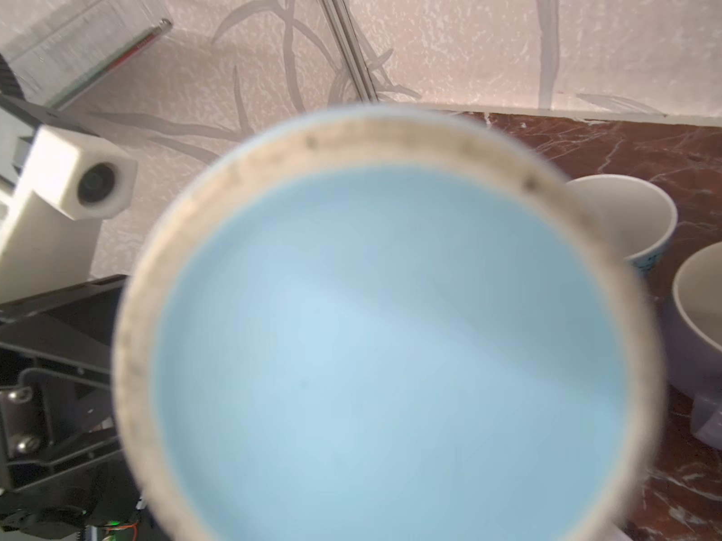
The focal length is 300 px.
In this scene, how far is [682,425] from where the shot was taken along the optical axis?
0.797 feet

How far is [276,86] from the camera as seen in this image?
61.6cm

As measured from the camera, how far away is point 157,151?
52.5 centimetres

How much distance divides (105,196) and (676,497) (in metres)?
0.389

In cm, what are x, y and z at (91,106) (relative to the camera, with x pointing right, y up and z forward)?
(-42.4, 24.2, 44.9)

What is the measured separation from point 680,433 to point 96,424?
376 mm

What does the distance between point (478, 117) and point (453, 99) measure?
3.93 inches

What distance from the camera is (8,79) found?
132mm

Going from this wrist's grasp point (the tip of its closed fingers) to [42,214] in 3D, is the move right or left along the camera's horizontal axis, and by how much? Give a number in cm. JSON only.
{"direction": "left", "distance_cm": 13.0}

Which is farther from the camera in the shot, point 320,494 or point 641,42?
point 641,42

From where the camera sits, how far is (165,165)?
21.25 inches

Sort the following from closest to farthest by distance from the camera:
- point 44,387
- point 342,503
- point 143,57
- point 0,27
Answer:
point 342,503 < point 44,387 < point 0,27 < point 143,57

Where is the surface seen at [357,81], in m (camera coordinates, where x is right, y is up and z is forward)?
(-0.012, 0.408, 0.707)

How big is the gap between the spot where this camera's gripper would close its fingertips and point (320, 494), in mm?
32

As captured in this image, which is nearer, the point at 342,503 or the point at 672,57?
the point at 342,503

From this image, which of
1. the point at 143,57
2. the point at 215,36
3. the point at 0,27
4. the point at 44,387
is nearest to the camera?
the point at 44,387

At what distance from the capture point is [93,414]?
5.24 inches

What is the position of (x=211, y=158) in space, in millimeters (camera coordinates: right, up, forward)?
(-299, 210, 587)

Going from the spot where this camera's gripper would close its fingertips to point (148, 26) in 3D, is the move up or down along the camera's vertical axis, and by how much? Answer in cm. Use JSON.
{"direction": "up", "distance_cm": 36.0}

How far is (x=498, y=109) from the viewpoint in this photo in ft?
1.774

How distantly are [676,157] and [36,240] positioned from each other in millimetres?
547

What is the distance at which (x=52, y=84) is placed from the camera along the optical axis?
364 millimetres

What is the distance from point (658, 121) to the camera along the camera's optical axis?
399 mm

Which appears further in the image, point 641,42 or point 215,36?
point 215,36

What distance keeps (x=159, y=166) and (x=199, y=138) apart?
0.087 m

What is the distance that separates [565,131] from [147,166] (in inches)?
26.29

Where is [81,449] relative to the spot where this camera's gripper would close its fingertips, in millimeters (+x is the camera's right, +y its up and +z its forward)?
(-109, -19, 25)
